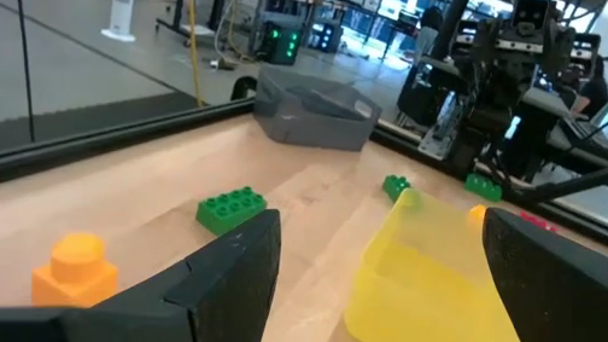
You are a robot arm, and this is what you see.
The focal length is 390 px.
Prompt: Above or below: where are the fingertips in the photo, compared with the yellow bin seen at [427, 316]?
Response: Above

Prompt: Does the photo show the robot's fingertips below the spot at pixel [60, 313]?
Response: No

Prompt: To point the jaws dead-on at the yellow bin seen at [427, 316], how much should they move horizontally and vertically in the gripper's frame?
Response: Right: 4.6 centimeters, down: 13.2 centimeters

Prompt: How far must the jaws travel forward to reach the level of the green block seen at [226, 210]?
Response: About 22.5 centimeters

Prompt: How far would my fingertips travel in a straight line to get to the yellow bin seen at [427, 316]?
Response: About 18.1 centimeters

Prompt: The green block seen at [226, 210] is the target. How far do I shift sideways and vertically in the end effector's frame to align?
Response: Left: 11.9 centimeters, down: 10.9 centimeters

